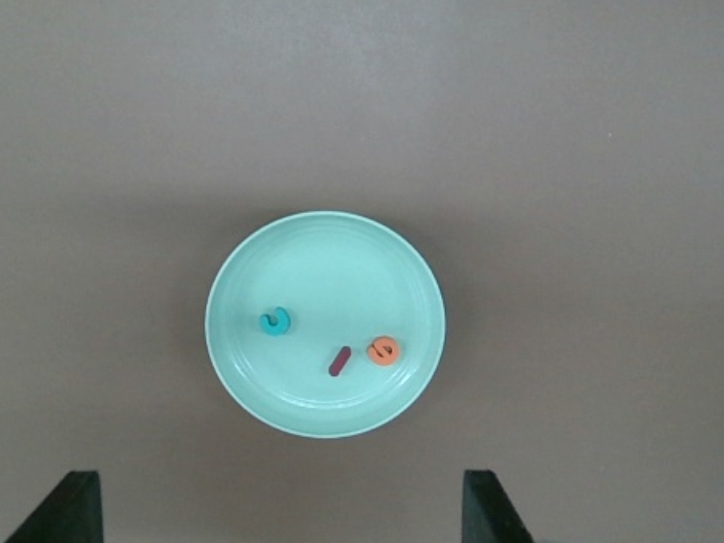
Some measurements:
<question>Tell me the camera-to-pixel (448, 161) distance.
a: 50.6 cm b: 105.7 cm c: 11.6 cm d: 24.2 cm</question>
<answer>a</answer>
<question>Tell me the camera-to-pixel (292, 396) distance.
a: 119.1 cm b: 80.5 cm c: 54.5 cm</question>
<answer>c</answer>
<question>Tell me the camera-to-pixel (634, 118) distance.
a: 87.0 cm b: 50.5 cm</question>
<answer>b</answer>
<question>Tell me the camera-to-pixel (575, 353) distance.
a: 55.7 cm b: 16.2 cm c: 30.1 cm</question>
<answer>a</answer>
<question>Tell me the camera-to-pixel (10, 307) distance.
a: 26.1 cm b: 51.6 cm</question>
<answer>b</answer>
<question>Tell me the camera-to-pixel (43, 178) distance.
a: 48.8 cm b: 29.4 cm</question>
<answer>a</answer>
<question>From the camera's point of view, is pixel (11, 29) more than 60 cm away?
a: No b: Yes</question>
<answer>a</answer>
